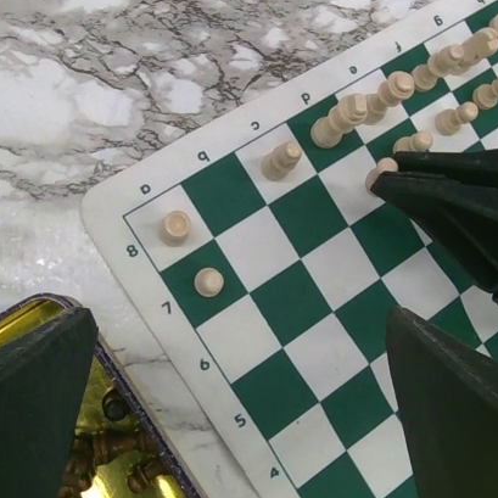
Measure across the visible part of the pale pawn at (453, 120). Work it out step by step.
Real size ~ 2.9 cm
Edges: (436, 127), (478, 111)
Size in the image = sqrt((478 - 436)**2 + (127 - 111)**2) = 45 px
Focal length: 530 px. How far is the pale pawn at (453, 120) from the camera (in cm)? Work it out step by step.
Distance from the camera = focal length * real size / size in the image = 530 * 2.9 / 45 = 34.2 cm
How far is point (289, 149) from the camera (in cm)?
27.4
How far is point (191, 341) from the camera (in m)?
0.293
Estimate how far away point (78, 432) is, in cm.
26.7
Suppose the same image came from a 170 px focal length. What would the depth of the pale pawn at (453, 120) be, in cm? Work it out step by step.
Distance from the camera = focal length * real size / size in the image = 170 * 2.9 / 45 = 11.0 cm
